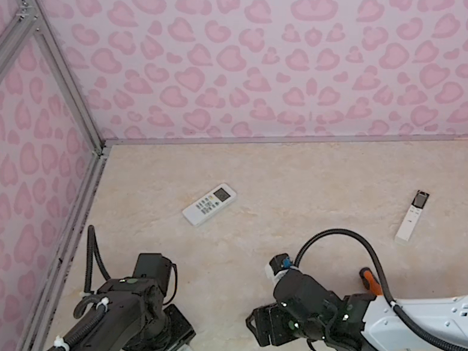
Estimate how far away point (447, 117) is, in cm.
122.6
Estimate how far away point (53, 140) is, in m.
1.071
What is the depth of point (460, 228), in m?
1.052
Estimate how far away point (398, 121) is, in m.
1.228
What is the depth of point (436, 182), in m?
1.144
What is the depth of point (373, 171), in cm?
116.1
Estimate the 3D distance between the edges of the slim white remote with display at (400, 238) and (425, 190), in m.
0.145
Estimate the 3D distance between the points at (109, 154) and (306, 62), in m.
0.585
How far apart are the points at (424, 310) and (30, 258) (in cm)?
84.0
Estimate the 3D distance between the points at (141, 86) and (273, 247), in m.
0.519
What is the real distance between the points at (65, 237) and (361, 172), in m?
0.748
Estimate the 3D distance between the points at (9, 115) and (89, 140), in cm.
31.1
